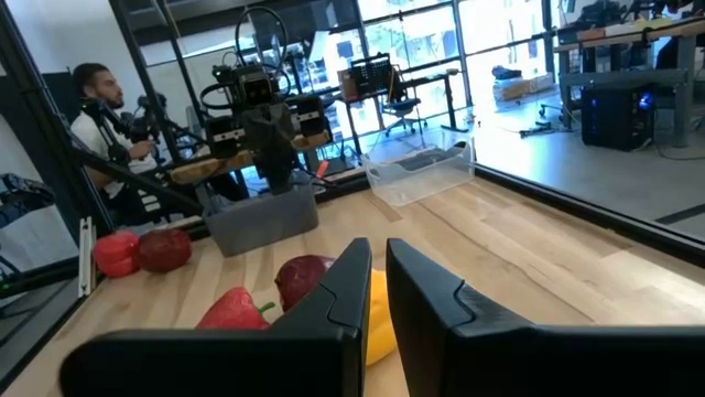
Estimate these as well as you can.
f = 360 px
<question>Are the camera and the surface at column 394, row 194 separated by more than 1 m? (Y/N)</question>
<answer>N</answer>
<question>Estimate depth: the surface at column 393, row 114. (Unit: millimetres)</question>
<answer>3670 mm</answer>
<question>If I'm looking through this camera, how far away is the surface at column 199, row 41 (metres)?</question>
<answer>3.41 m</answer>
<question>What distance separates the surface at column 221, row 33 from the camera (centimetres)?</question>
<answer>344 cm</answer>
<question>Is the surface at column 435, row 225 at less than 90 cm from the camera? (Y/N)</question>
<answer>Y</answer>
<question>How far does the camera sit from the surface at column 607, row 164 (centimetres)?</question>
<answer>274 cm</answer>
